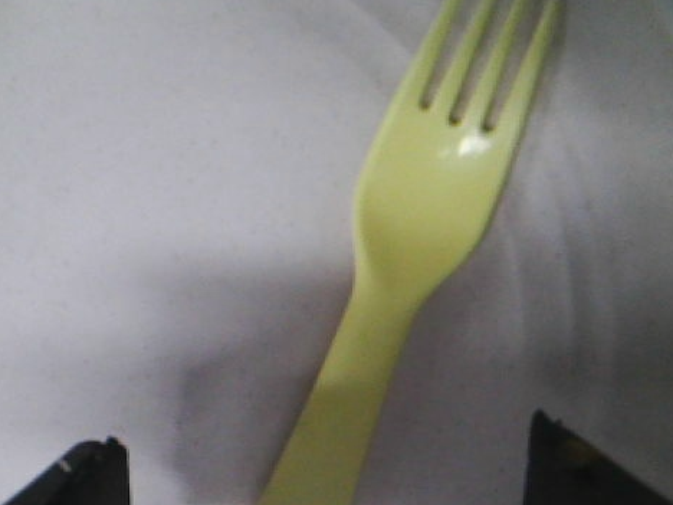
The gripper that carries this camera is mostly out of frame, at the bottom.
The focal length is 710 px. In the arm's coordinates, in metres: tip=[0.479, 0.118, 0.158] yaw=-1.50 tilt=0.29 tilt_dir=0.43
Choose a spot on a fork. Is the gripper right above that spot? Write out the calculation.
Fork: at (443, 151)
Where the gripper would land: (339, 443)
Gap right in the image ≈ 0.020 m
Gap up in the image ≈ 0.056 m
Image right, in the arm's axes = (cos(yaw), sin(yaw)) = (cos(-1.50), sin(-1.50)) = (0.071, -0.997)
Image up, in the arm's axes = (-sin(yaw), cos(yaw)) = (0.997, 0.071)
Move = gap right * image right + gap up * image up = 0.020 * (0.071, -0.997) + 0.056 * (0.997, 0.071) = (0.057, -0.016) m
Goal = tip + move = (0.479, 0.118) + (0.057, -0.016) = (0.536, 0.102) m
Length of the move = sqrt(0.057^2 + (-0.016)^2) = 0.059 m
Lined up (within 0.02 m)? 0.059 >= 0.02, so no
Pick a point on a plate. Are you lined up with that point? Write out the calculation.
Plate: at (117, 252)
Where the gripper would land: (339, 443)
Gap right in the image ≈ -0.045 m
Gap up in the image ≈ 0.039 m
Image right, in the arm's axes = (cos(yaw), sin(yaw)) = (cos(-1.50), sin(-1.50)) = (0.071, -0.997)
Image up, in the arm's axes = (-sin(yaw), cos(yaw)) = (0.997, 0.071)
Move = gap right * image right + gap up * image up = -0.045 * (0.071, -0.997) + 0.039 * (0.997, 0.071) = (0.036, 0.048) m
Goal = tip + move = (0.479, 0.118) + (0.036, 0.048) = (0.515, 0.166) m
Length of the move = sqrt(0.036^2 + 0.048^2) = 0.060 m
Lined up (within 0.02 m)? 0.060 >= 0.02, so no
